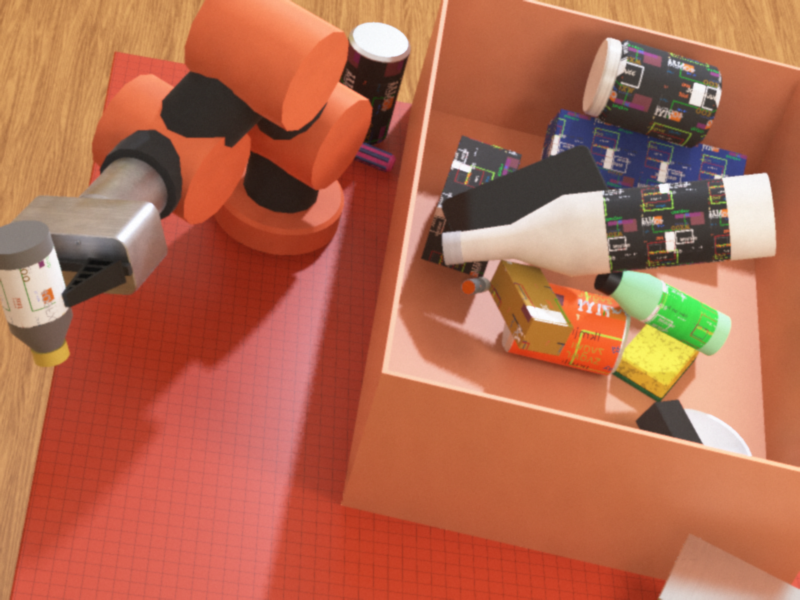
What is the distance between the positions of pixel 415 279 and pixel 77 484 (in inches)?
17.23

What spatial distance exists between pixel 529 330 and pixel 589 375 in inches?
6.76

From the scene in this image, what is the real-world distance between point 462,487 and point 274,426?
0.191 metres

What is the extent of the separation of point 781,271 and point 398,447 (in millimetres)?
523

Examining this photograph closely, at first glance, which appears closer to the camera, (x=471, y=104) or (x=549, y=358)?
(x=549, y=358)

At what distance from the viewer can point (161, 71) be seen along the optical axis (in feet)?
6.412

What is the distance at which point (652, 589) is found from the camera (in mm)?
1577

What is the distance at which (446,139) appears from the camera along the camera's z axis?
1.974 metres

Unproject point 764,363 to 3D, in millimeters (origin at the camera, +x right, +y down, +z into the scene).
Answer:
(367, 64, 1806)

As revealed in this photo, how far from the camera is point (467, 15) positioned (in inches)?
75.58

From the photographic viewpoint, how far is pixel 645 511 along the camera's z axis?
153.0 cm

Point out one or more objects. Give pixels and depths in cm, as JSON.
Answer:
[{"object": "jar", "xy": [653, 92], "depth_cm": 182.3}, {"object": "bottle", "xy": [34, 291], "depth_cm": 143.7}]

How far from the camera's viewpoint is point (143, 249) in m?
1.506

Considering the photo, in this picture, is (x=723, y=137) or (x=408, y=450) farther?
(x=723, y=137)

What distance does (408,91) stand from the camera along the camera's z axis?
3255mm

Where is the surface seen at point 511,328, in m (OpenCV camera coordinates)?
(0.101, 0.026, 1.630)

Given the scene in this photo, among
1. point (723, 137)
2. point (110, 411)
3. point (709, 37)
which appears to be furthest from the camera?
point (709, 37)

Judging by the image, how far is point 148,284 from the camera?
1712 millimetres
